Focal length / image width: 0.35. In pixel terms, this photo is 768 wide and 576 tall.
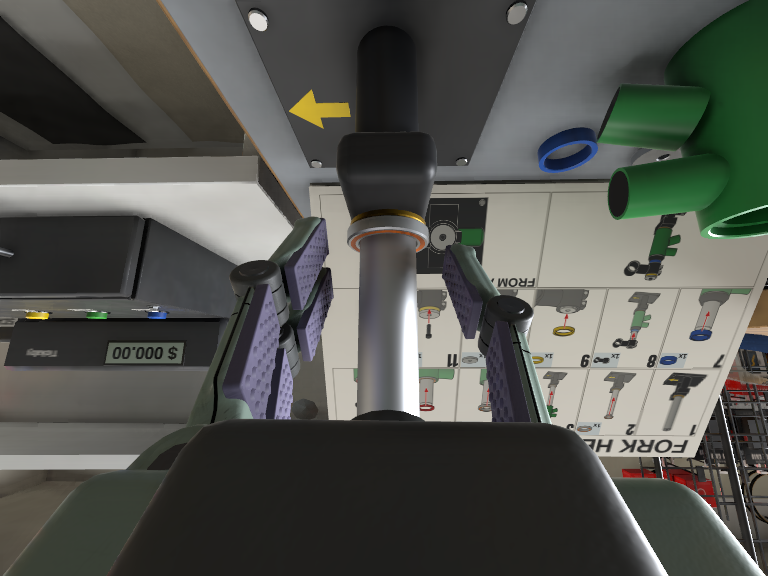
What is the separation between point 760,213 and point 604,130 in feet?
0.27

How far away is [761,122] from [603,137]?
0.172ft

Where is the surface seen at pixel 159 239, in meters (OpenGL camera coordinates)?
(-0.278, 0.060, -0.363)

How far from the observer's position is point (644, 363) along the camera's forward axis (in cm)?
30.2

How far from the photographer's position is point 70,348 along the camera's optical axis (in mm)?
501

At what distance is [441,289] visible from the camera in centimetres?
28.2

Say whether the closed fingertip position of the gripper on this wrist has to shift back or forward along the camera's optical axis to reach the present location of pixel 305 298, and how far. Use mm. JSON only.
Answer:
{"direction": "back", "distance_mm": 27}

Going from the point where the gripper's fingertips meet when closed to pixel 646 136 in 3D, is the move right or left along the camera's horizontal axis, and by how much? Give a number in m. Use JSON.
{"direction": "right", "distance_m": 0.128}

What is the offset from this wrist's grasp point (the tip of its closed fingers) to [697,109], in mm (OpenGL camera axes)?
(139, 75, 2)

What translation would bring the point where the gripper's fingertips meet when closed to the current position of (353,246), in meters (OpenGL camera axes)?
(-0.017, 0.017, -0.020)

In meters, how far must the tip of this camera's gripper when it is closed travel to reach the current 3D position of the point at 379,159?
0.05

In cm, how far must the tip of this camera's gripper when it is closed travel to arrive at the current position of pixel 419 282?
15.1

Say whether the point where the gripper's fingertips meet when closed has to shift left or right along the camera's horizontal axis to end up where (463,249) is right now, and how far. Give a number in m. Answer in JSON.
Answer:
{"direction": "right", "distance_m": 0.035}

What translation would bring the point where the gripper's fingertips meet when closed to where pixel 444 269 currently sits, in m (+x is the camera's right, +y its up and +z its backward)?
(0.029, 0.005, -0.013)

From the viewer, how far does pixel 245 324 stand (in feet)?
0.23

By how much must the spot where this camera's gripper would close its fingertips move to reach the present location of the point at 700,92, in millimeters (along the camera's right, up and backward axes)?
(141, 83, 1)

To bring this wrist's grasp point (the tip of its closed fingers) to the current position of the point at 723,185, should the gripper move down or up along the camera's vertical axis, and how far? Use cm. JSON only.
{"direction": "up", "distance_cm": 3.9}

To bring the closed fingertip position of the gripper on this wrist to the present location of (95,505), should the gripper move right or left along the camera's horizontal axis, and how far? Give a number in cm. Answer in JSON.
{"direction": "left", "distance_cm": 3.6}

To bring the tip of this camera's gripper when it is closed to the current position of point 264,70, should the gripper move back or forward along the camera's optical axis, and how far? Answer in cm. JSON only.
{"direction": "forward", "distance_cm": 2.3}

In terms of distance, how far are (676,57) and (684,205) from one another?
0.08 metres
